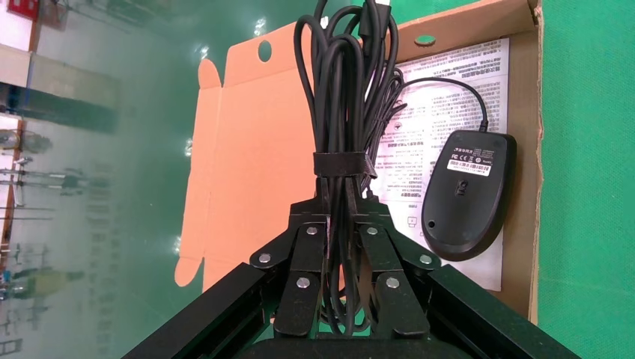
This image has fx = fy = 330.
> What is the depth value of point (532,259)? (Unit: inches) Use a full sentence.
Along the camera's viewing axis, point (532,259) is 8.8 in out.
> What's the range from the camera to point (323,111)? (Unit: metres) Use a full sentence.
The distance between the lens and point (323,111) is 0.143 m.
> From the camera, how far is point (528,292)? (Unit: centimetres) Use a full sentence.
Measured from the camera, point (528,292) is 23.4 cm away.
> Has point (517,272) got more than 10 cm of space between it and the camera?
Yes
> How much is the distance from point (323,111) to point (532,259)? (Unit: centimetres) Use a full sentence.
The distance of point (323,111) from point (532,259) is about 18.8 cm.
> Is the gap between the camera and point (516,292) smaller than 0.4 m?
Yes
